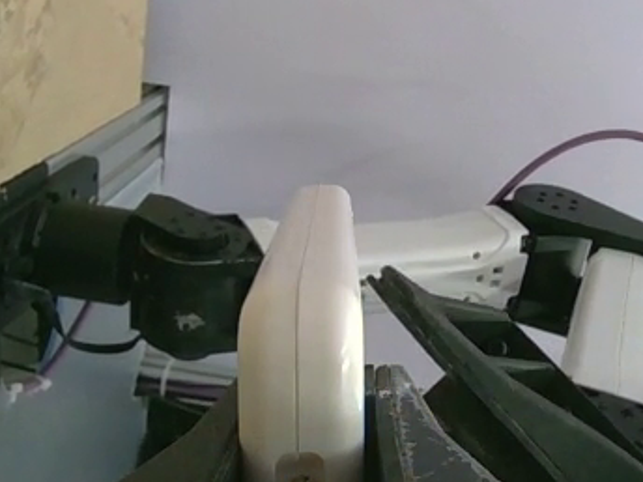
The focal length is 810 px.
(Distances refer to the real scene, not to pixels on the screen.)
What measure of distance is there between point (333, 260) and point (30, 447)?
21.24 inches

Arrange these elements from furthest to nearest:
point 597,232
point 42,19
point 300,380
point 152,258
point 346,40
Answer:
point 346,40 → point 597,232 → point 42,19 → point 152,258 → point 300,380

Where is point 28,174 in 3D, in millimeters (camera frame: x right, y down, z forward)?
(-183, -42, 515)

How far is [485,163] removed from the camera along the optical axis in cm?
76.6

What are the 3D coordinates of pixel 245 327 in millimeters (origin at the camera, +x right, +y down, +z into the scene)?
(-9, 11, 102)

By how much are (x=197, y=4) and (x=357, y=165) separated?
0.695ft

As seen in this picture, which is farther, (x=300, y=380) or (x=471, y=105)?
(x=471, y=105)

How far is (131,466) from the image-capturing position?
894mm

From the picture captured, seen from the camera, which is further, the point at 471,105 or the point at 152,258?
the point at 471,105

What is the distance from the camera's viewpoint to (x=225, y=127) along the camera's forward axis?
789 mm

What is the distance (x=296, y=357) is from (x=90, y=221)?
16.67 inches

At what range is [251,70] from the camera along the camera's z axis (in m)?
0.765

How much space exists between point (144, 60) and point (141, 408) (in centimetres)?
37.3

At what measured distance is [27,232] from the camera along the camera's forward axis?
491mm

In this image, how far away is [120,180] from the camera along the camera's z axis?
69.5 centimetres

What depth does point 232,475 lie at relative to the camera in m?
0.097

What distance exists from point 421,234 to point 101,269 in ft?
0.667

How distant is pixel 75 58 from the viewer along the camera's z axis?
22.09 inches

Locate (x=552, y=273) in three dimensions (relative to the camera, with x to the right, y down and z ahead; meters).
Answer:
(0.162, 0.023, 0.552)

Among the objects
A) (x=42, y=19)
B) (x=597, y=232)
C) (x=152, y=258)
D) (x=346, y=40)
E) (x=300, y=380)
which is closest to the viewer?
(x=300, y=380)

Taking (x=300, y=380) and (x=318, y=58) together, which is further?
(x=318, y=58)

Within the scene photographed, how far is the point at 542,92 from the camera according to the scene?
0.736 metres

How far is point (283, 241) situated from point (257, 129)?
2.214 feet
